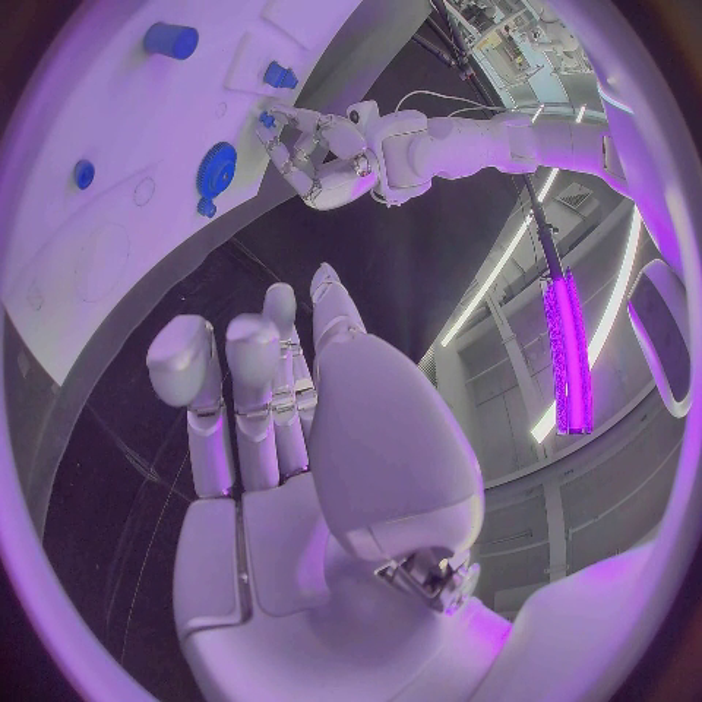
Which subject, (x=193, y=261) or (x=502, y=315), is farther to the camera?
(x=502, y=315)

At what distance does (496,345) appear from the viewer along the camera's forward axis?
227.9 cm

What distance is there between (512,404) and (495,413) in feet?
0.848

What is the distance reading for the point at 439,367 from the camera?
2.153 metres

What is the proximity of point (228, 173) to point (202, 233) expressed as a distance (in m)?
0.098

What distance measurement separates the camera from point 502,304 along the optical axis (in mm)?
2343

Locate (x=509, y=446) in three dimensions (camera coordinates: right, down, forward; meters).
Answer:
(1.949, 0.908, 1.727)

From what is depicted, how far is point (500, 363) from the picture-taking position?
2119 millimetres

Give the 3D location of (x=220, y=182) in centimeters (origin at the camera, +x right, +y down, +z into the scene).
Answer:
(-14.8, -16.1, 17.6)

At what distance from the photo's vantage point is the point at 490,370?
2.319 m

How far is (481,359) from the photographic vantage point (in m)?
2.467

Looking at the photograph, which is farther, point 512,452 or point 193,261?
point 512,452

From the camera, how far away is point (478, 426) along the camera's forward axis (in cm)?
222.5

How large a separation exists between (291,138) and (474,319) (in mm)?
3194

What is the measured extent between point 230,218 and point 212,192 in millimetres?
130

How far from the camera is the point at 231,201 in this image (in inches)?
10.26

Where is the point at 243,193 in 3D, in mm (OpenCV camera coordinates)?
(-176, -221, 280)

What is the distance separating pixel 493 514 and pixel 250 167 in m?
2.551

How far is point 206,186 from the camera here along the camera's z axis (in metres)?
0.165

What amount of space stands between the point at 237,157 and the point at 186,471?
0.732 metres
